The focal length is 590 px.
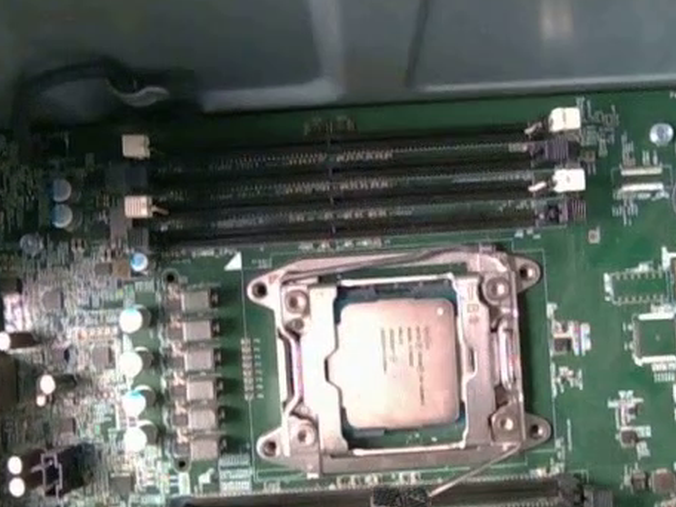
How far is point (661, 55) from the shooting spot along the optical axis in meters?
0.184

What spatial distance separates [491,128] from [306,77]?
0.066 m

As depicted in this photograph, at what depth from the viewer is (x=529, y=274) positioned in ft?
0.678

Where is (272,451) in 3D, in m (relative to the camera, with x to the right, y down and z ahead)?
(-0.023, 0.070, 0.206)

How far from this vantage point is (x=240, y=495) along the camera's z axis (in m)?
0.203

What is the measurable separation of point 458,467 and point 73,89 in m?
0.179

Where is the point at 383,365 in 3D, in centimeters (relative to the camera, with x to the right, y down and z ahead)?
(1.5, 3.8, 19.8)

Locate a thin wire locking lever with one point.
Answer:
(457, 481)

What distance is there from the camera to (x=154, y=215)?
0.668 ft

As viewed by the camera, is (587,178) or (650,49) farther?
(587,178)

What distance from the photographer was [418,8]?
14.6 centimetres

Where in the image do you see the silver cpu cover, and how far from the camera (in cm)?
(501, 362), 19.9 cm

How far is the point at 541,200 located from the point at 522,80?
4.2cm

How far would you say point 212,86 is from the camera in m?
0.201

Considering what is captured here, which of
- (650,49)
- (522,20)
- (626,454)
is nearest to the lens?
(522,20)

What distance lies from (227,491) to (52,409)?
69 mm

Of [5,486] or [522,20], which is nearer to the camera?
[522,20]

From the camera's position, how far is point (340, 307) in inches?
7.96

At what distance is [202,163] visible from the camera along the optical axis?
0.696 ft
